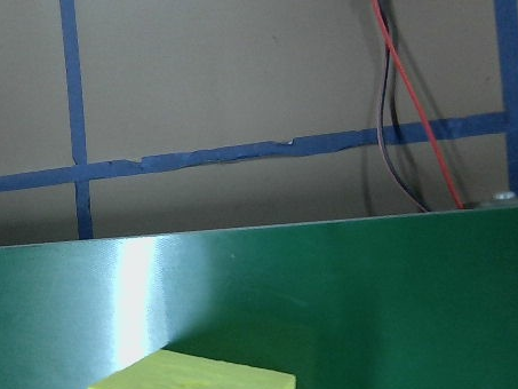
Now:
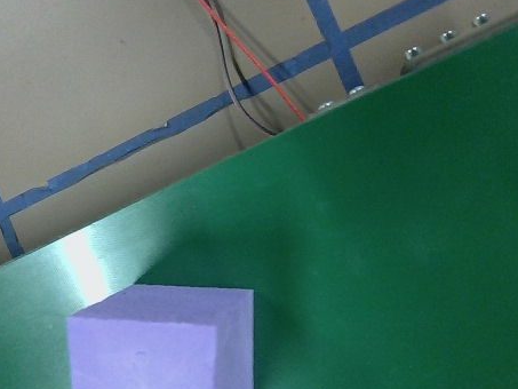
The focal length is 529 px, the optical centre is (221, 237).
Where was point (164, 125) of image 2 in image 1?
[288, 142]
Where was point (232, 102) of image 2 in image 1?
[374, 143]
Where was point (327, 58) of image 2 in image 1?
[500, 132]
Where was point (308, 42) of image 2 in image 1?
[484, 107]
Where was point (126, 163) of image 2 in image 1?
[233, 168]
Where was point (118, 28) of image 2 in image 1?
[275, 21]
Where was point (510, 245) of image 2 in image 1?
out of view
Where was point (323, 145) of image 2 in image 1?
[500, 247]
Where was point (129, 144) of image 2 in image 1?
[243, 150]
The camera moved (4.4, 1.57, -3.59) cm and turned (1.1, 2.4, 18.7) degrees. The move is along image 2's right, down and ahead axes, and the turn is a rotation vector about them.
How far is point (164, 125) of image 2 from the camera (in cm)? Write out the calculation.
In image 1: (288, 142)
Lens distortion: small
Without the rotation = (288, 142) rotated by (-1.1, -2.4, -18.7) degrees = (234, 140)
Parallax in x = 234 - 164 = 70 px
Pixels from centre = 234 - 221 = 13 px
Depth = (focal length * move right - pixels from centre * move ahead) / parallax = (529 * 4.4 - 13 * (-3.59)) / 70 = (2327.6 - (-46.67)) / 70 = 2374.27 / 70 = 33.9 cm
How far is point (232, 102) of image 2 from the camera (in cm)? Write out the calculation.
In image 1: (374, 143)
Lens distortion: small
Without the rotation = (374, 143) rotated by (-1.1, -2.4, -18.7) degrees = (314, 114)
Parallax in x = 314 - 232 = 82 px
Pixels from centre = 314 - 221 = 93 px
Depth = (focal length * move right - pixels from centre * move ahead) / parallax = (529 * 4.4 - 93 * (-3.59)) / 82 = (2327.6 - (-333.87)) / 82 = 2661.47 / 82 = 32.5 cm
